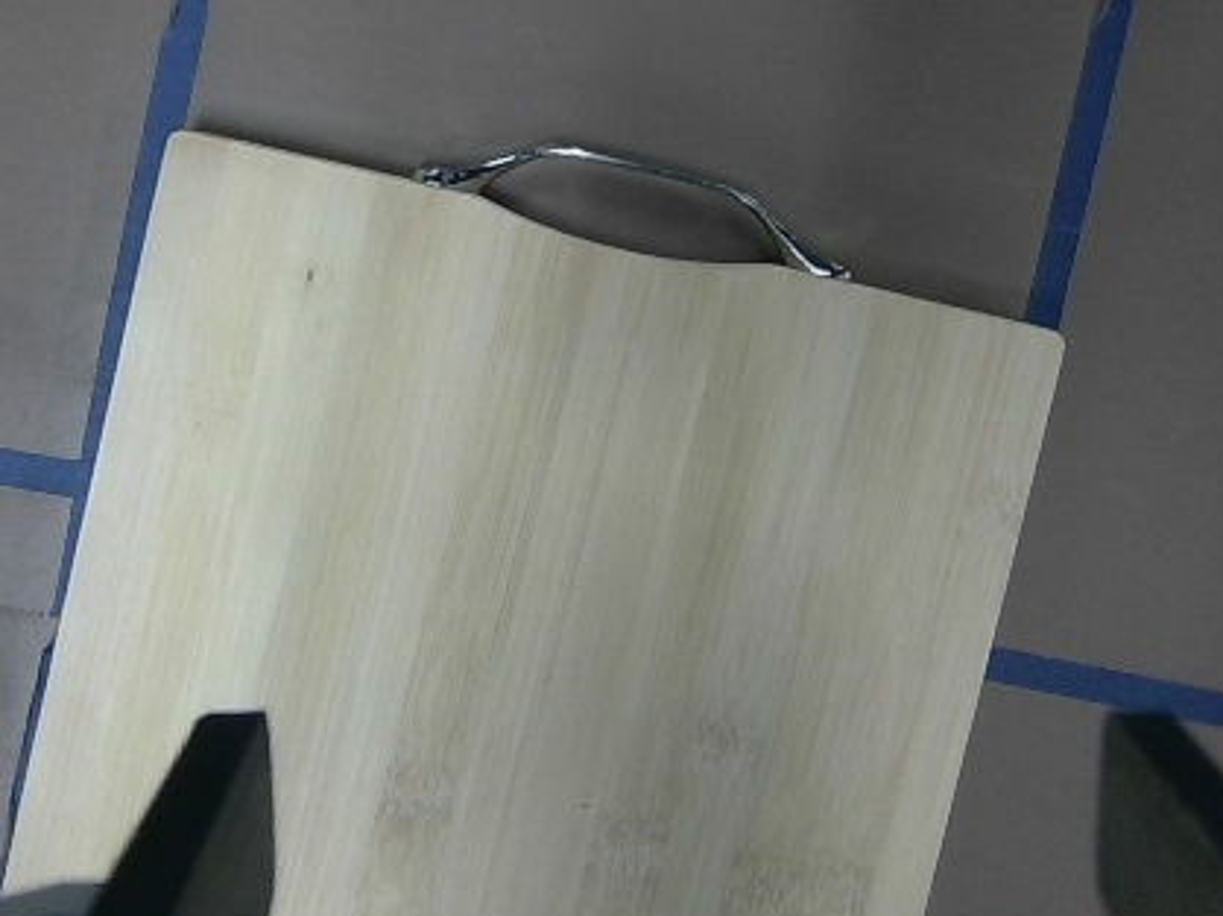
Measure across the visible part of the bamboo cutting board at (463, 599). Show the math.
True size ≈ 24.2 cm
Opposite edges: (85, 511), (971, 717)
Size in the image = √((971 − 85)² + (717 − 511)²) = 910 px
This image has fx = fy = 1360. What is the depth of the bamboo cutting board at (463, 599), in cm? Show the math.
Depth = focal length × true size ÷ size in the image = 1360 × 24.2 ÷ 910 = 36.2 cm
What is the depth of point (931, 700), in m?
0.365
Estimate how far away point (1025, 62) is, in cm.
36.8
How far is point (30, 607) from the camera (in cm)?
36.7
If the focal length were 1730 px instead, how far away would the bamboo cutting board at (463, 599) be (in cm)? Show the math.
Depth = focal length × true size ÷ size in the image = 1730 × 24.2 ÷ 910 = 46.0 cm
